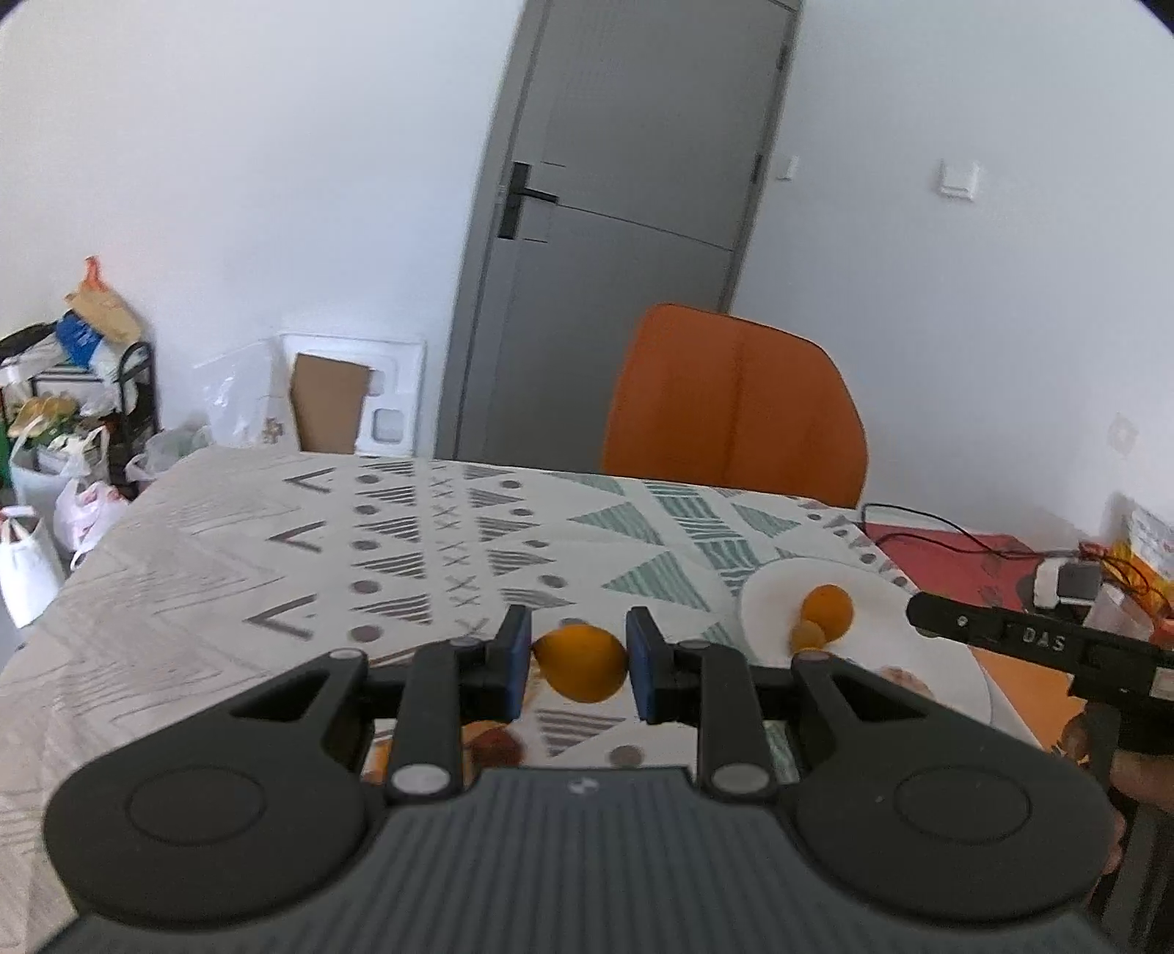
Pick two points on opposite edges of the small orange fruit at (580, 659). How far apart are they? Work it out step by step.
True size ≈ 2.2 cm
Edge pixels: (554, 629), (611, 695)
Size in the image = √((611 - 554)² + (695 - 629)²) = 87 px
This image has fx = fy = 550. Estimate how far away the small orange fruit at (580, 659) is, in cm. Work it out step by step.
Depth = focal length × true size / size in the image = 550 × 2.2 / 87 = 13.9 cm
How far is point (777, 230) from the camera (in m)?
1.475
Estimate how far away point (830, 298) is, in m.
1.260
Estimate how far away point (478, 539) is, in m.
0.399
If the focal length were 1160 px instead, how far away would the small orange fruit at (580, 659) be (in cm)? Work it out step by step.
Depth = focal length × true size / size in the image = 1160 × 2.2 / 87 = 29.3 cm
